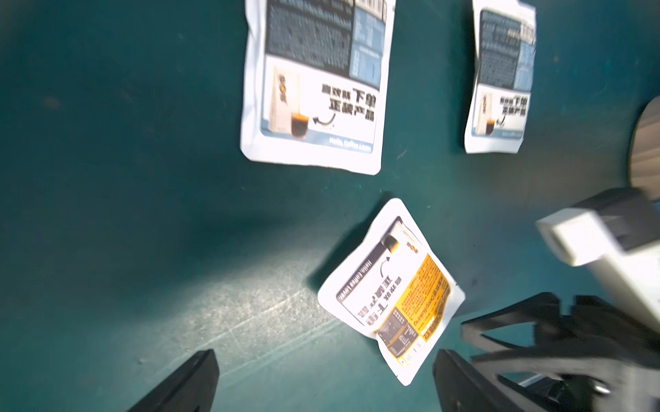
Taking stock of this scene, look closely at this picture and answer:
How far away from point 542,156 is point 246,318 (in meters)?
0.343

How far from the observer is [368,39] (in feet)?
0.501

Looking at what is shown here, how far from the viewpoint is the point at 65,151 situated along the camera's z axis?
0.350ft

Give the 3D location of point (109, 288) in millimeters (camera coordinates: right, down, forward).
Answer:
(-112, 36, 119)

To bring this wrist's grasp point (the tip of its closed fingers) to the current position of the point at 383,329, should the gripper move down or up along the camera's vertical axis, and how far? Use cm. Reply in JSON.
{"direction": "down", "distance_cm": 3.6}

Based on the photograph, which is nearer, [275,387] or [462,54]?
[275,387]

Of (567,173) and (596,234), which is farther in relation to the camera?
(567,173)

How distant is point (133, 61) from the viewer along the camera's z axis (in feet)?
0.368

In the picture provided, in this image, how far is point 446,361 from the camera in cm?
7.8

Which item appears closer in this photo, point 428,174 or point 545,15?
point 428,174

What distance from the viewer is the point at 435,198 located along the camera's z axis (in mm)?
204

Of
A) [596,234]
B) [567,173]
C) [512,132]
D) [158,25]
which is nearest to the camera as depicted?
[158,25]

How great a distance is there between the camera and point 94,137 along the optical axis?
0.110m

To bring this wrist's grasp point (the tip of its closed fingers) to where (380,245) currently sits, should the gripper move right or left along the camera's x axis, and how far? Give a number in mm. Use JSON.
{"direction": "right", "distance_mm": 41}

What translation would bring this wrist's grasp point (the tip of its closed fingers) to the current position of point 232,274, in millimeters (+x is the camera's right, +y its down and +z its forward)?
(-59, -15, 48)

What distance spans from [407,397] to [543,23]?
0.375 metres

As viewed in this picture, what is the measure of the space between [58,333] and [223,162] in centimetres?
11.2

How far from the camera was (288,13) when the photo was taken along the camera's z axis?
132 millimetres

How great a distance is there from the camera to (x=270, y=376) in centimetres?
16.3

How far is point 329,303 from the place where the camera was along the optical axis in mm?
169

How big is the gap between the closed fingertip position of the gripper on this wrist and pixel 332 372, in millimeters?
112

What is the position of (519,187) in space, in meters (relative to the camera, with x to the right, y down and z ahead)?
(0.211, -0.027, 0.253)

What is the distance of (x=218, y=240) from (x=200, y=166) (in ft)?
0.135

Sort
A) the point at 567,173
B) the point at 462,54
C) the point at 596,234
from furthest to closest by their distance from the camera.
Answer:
the point at 567,173, the point at 462,54, the point at 596,234

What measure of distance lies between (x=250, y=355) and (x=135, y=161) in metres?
0.128

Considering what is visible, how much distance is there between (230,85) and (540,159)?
1.069 ft

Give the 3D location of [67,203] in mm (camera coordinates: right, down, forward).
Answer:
(-123, -5, 109)
